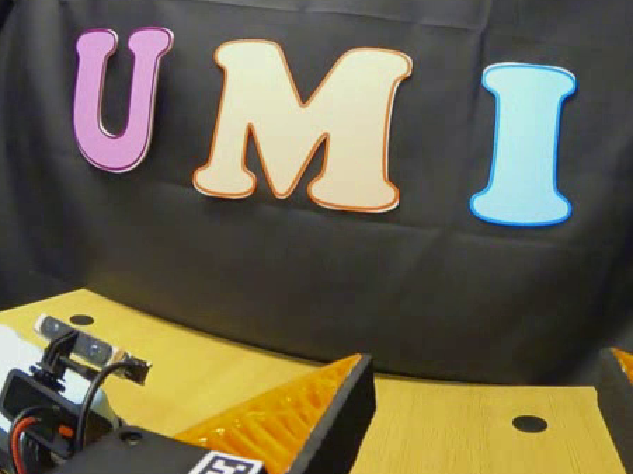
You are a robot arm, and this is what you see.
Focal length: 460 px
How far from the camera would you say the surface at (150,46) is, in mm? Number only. 760
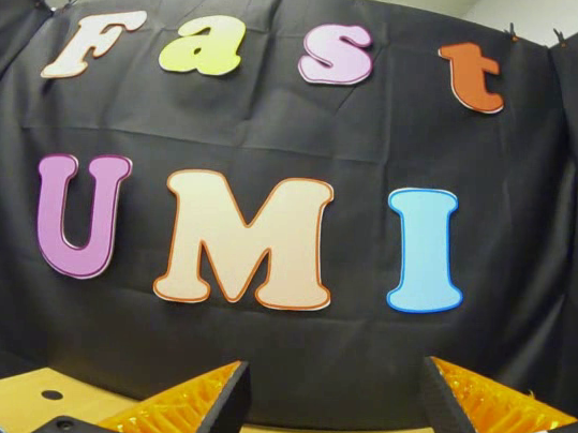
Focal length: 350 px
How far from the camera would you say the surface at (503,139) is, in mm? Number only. 750
